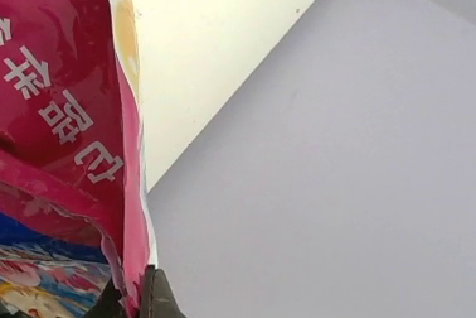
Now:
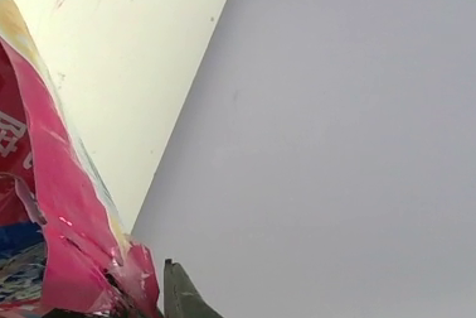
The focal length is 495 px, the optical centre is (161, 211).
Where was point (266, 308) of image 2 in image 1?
[254, 309]
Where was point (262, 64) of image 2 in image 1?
[331, 72]
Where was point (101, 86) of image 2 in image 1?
[173, 38]
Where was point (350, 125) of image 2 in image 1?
[397, 160]
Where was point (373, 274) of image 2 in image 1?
[369, 310]
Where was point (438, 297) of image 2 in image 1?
out of view
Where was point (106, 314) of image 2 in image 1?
on the gripper
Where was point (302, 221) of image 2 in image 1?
[318, 237]
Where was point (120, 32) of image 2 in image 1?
out of view
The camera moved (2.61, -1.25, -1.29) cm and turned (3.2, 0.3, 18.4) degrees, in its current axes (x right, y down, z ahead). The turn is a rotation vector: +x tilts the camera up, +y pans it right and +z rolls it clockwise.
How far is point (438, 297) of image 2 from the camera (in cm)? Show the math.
Same point in image 1: out of view, so can't triangulate
Estimated depth ≈ 73.2 cm
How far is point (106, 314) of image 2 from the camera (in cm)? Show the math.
Same point in image 1: it moves with the camera, so can't triangulate
Estimated depth ≈ 10.7 cm
